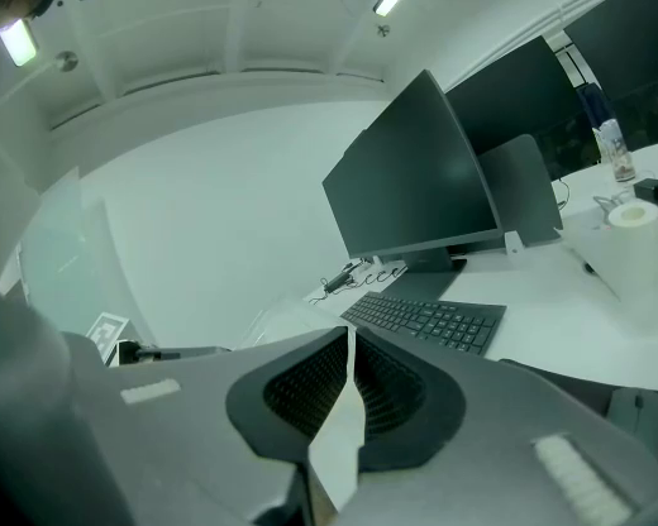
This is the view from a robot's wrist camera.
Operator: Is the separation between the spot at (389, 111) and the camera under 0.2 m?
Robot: No.
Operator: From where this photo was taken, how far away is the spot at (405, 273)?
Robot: ~0.591 m.
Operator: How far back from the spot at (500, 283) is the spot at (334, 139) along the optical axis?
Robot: ~1.596 m.
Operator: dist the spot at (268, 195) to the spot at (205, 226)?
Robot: ~0.591 m.
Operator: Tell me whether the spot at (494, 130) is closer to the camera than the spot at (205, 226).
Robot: Yes.
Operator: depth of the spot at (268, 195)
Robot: ~1.615 m.
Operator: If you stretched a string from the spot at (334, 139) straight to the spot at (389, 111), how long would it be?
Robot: ~1.923 m.
